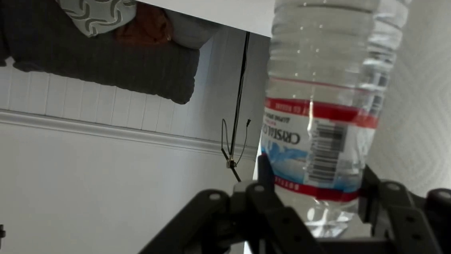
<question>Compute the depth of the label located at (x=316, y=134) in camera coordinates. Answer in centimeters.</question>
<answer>Depth: 12.6 cm.</answer>
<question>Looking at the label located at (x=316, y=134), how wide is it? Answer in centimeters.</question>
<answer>I'd say 4.9 cm.</answer>
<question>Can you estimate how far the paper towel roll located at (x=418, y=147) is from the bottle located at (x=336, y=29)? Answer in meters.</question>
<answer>Best guess: 0.122 m.</answer>
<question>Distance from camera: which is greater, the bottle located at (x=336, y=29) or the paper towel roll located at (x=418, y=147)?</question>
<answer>Farther: the paper towel roll</answer>
